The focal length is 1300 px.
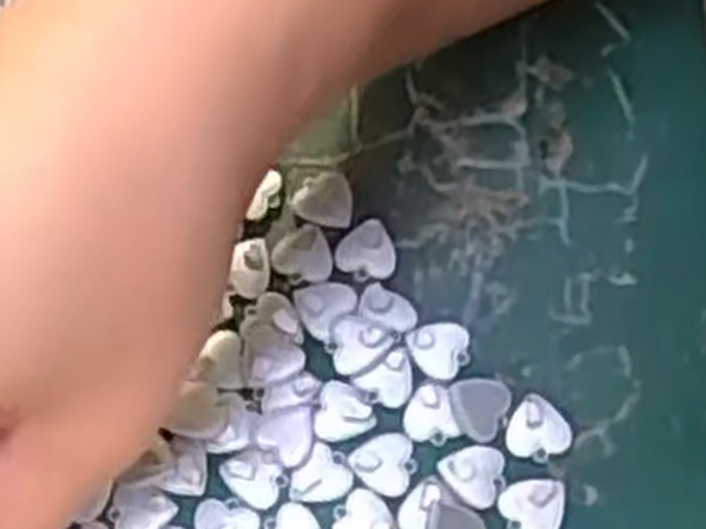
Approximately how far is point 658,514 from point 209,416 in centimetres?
8.6

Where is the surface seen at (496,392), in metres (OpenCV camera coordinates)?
(0.027, 0.025, 0.250)

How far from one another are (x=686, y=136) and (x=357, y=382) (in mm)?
88

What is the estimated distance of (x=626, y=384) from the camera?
10.03 inches

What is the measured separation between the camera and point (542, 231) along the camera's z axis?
0.27 m

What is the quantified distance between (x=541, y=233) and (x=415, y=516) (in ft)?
0.21

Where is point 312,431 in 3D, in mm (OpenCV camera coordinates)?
(-8, 32, 247)

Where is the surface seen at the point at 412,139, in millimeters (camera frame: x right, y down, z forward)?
(12, -26, 275)

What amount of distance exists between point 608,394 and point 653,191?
1.80 inches

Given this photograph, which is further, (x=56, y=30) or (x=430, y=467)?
(x=430, y=467)

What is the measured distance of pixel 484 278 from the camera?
263 millimetres

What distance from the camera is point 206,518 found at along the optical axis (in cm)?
24.0

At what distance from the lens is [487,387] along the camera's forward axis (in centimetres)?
25.0

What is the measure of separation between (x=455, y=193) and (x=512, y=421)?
0.05 m

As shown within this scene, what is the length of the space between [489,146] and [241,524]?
3.71 inches

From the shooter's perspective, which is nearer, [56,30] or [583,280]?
[56,30]

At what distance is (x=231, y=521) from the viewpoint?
0.24 meters

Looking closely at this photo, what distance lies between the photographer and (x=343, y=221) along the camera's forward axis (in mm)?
266

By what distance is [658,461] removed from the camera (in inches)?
9.76

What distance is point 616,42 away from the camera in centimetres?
28.6
